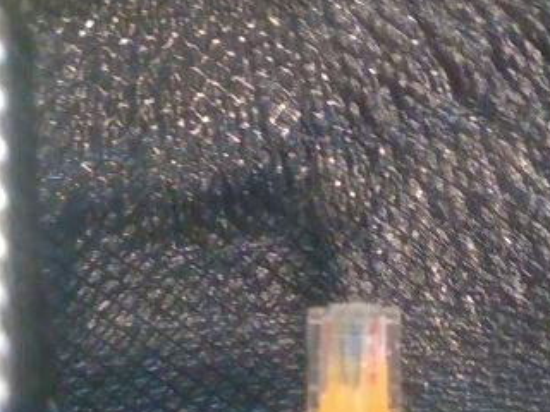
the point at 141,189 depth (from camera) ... 513 mm.
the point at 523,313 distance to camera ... 505 mm.
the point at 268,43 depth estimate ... 537 mm.
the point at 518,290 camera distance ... 508 mm.
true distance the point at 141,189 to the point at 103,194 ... 18 mm.
